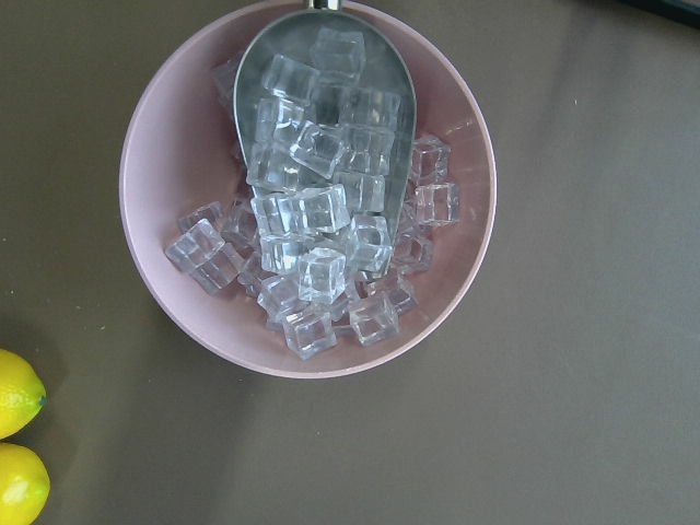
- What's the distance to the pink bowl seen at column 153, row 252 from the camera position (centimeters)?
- About 28.9 cm
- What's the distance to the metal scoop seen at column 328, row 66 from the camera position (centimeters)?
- About 27.3 cm
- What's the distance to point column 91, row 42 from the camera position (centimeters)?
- About 36.6 cm
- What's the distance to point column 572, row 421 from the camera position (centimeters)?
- About 37.1 cm
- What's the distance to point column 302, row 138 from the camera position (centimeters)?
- About 27.5 cm
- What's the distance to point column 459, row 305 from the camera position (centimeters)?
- About 36.8 cm
